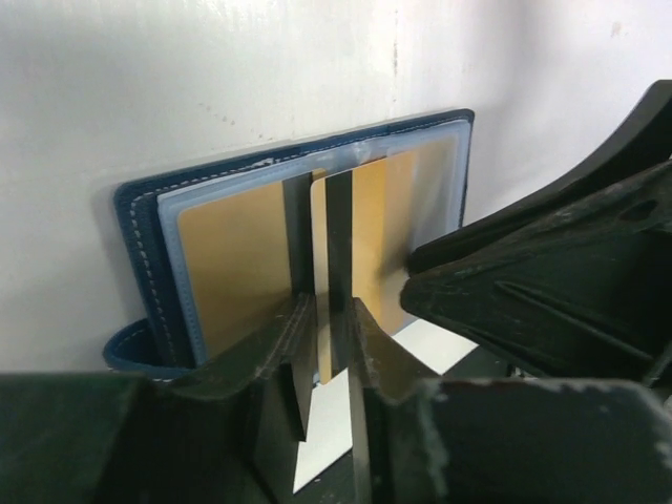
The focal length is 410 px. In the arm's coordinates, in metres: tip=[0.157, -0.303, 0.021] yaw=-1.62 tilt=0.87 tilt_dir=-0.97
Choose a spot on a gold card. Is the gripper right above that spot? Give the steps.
Gold card: pixel (234, 235)
Spot straight below the gripper: (316, 297)
Gap right in the picture ≈ -0.029 m
Gap up in the picture ≈ 0.031 m
Picture right, in the arm's axes = (cos(yaw), sin(yaw)) = (cos(-1.62), sin(-1.62)) = (-0.049, -0.999)
Picture up, in the arm's axes = (-sin(yaw), cos(yaw)) = (0.999, -0.049)
Move = gap right × picture right + gap up × picture up = -0.029 × (-0.049, -0.999) + 0.031 × (0.999, -0.049) = (0.032, 0.027) m
Goal = tip + move = (0.157, -0.303) + (0.032, 0.027) = (0.189, -0.276) m
Length of the move = √(0.032² + 0.027²) = 0.042 m
Lined up (within 0.02 m)? 0.042 ≥ 0.02, so no
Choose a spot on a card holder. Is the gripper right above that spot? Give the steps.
Card holder: pixel (145, 204)
Spot straight below the gripper: (316, 297)
Gap right in the picture ≈ -0.051 m
Gap up in the picture ≈ 0.044 m
Picture right, in the arm's axes = (cos(yaw), sin(yaw)) = (cos(-1.62), sin(-1.62)) = (-0.049, -0.999)
Picture up, in the arm's axes = (-sin(yaw), cos(yaw)) = (0.999, -0.049)
Move = gap right × picture right + gap up × picture up = -0.051 × (-0.049, -0.999) + 0.044 × (0.999, -0.049) = (0.046, 0.049) m
Goal = tip + move = (0.157, -0.303) + (0.046, 0.049) = (0.203, -0.254) m
Length of the move = √(0.046² + 0.049²) = 0.067 m
Lined up (within 0.02 m)? 0.067 ≥ 0.02, so no
